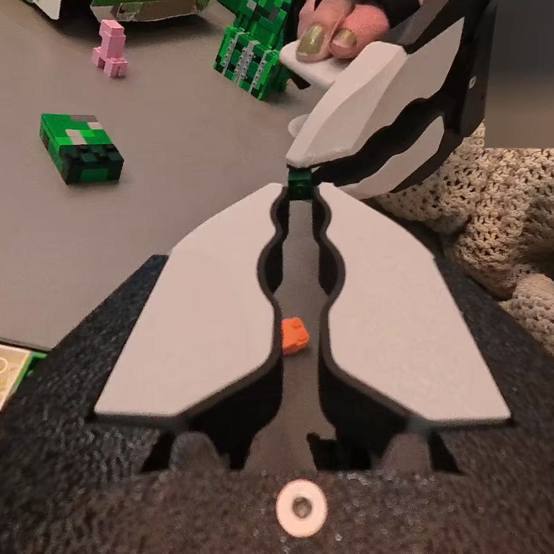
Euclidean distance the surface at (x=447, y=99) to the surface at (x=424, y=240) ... 21.3 centimetres
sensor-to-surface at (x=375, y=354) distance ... 7.5 centimetres
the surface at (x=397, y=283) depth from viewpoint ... 8.8 centimetres
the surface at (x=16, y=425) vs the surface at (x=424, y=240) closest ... the surface at (x=16, y=425)
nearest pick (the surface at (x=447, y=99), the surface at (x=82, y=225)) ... the surface at (x=447, y=99)
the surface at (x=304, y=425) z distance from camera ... 21.6 centimetres
